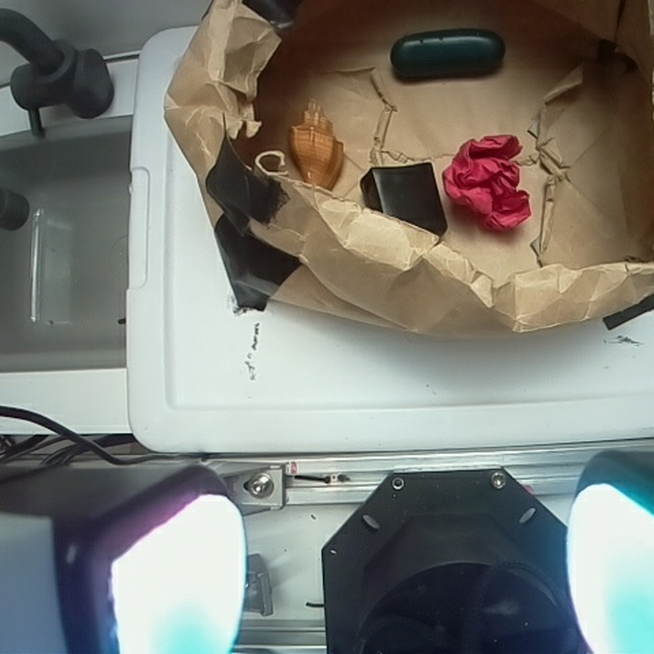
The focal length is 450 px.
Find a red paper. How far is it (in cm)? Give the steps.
Pixel: (489, 181)
Edges: (477, 139), (494, 232)
Size in pixels = √((494 - 477)² + (232 - 139)²) = 95 px
Actual size ≈ 5.6 cm
Distance from the camera = focal length × actual size / size in pixels = 450 × 5.6 / 95 = 26.5 cm
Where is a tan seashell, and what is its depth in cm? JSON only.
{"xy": [314, 147], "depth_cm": 27.8}
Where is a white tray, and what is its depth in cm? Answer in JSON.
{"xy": [440, 383], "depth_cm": 28.4}
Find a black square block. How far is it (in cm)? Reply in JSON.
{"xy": [406, 190], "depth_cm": 27.2}
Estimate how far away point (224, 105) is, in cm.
19.6
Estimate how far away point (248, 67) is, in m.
0.21
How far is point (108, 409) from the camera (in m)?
0.29
